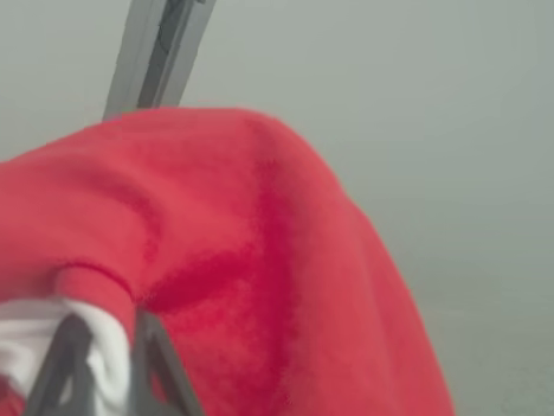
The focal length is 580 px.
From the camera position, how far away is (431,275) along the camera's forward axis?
87.8 centimetres

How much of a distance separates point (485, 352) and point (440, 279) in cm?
44.8

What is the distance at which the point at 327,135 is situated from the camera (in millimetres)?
689

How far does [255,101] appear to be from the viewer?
63.5 centimetres

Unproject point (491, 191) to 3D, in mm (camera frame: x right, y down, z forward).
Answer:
(253, -17, 808)

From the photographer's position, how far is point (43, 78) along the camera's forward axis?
0.537 m

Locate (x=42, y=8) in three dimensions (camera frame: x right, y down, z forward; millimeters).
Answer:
(-204, -178, 500)

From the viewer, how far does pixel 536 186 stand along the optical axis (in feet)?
2.699

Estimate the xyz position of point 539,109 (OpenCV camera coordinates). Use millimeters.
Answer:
(281, -106, 747)

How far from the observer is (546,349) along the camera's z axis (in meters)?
0.488

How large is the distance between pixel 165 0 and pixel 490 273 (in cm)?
60.0

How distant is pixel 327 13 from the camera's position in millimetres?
603

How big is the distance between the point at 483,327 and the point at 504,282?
18.83 inches

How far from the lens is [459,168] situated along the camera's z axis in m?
0.771

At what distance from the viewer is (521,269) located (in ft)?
3.011
